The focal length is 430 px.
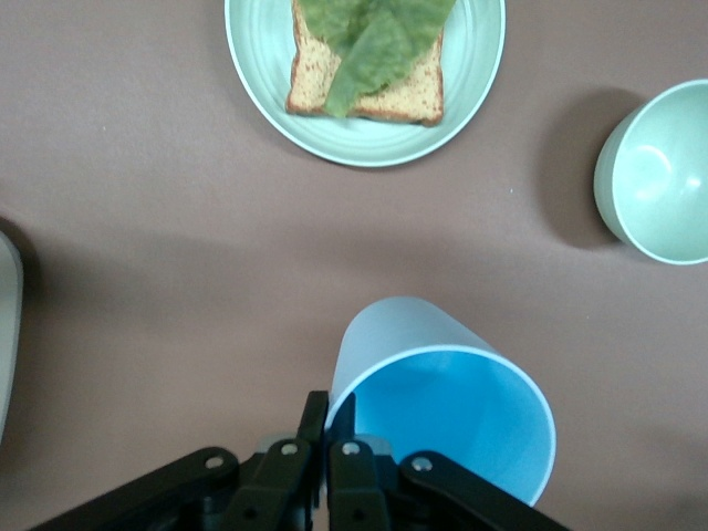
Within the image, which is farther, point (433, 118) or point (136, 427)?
point (136, 427)

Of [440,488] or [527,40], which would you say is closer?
[440,488]

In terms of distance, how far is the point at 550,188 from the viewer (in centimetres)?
36.4

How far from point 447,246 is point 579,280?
0.419 feet

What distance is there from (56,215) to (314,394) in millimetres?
281

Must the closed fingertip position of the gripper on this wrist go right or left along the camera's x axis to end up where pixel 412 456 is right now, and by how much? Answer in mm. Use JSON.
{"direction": "right", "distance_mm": 25}

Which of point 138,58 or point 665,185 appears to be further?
point 665,185

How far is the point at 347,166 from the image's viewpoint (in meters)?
0.340

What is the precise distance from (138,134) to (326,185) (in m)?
0.145

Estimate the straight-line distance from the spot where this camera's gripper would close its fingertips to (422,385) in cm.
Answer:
7.6

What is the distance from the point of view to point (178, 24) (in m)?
0.308

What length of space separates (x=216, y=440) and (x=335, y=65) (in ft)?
1.043

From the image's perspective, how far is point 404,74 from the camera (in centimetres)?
29.6

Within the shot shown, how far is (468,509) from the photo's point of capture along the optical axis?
3.66 inches

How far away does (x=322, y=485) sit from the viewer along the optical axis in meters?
0.132

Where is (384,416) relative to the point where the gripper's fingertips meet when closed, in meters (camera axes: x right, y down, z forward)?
(0.024, 0.012, 0.052)

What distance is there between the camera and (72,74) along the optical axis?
30.6 cm

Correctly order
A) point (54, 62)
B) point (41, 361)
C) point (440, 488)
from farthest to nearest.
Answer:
point (41, 361) > point (54, 62) > point (440, 488)

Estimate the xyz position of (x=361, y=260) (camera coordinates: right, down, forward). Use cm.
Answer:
(0.3, -0.8, 35.5)

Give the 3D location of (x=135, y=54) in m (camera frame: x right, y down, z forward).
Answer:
(-0.161, -0.156, 0.308)

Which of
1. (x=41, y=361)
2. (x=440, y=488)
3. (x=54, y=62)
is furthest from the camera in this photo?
(x=41, y=361)

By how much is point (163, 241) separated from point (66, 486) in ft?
0.744

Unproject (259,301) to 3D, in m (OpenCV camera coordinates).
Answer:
(-0.080, 0.026, 0.351)

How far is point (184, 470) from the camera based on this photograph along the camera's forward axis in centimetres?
10.6

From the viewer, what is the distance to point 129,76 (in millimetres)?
310

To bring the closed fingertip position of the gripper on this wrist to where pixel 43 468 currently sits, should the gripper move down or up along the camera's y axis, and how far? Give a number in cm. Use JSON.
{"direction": "down", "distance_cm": 10.3}

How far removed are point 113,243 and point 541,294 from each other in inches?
14.12
